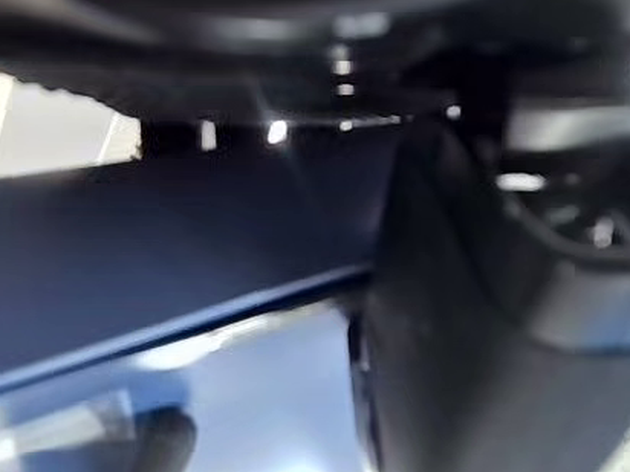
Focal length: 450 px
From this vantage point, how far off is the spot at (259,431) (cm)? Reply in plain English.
In camera coordinates, the spot at (259,431) has a depth of 10.5 centimetres.

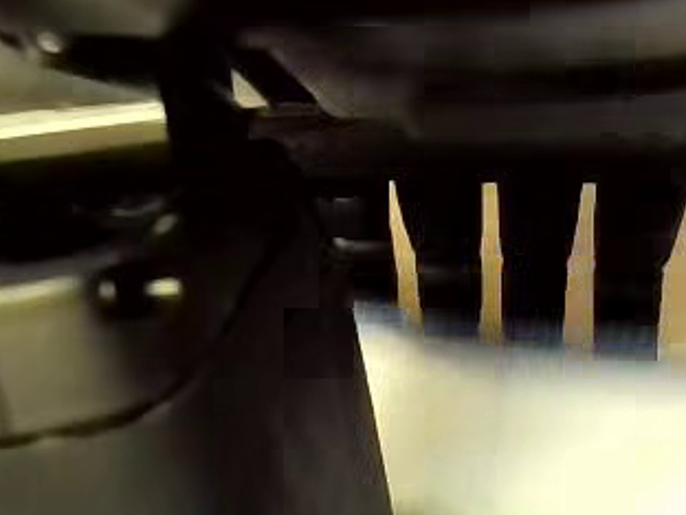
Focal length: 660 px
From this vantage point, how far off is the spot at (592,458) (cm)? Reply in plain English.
In camera coordinates, the spot at (592,458) has a depth of 9.6 centimetres.

